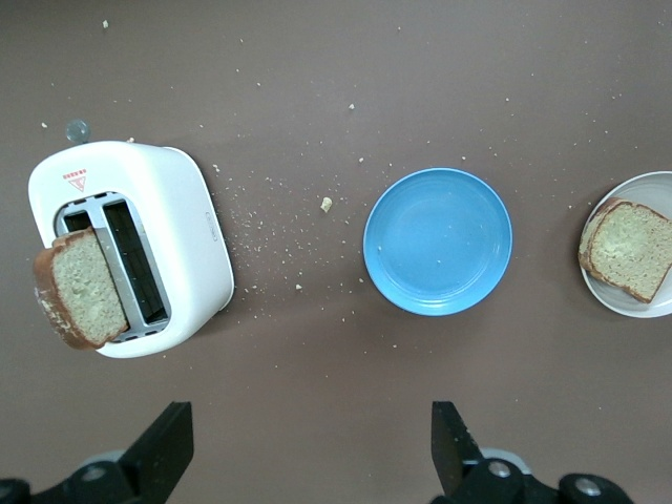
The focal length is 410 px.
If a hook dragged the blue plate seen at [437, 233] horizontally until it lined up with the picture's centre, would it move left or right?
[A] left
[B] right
A
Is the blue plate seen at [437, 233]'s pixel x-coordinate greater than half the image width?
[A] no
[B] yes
B
